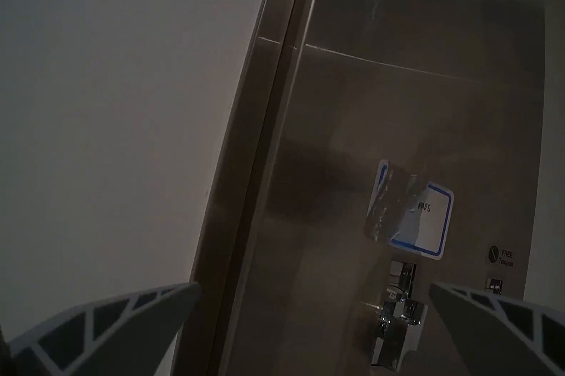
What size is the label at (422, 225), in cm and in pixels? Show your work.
Real size ≈ 5.9 cm
Endpoints: (414, 252), (436, 183)
Apparent size = √((436 - 414)² + (252 - 183)²) = 72 px
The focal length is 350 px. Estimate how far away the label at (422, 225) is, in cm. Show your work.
Distance = focal length × real size / apparent size = 350 × 5.9 / 72 = 28.7 cm
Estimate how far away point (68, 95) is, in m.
0.197
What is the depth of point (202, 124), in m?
0.240
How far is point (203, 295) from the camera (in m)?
0.233
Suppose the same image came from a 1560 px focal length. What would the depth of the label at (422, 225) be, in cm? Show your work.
Distance = focal length × real size / apparent size = 1560 × 5.9 / 72 = 127.8 cm
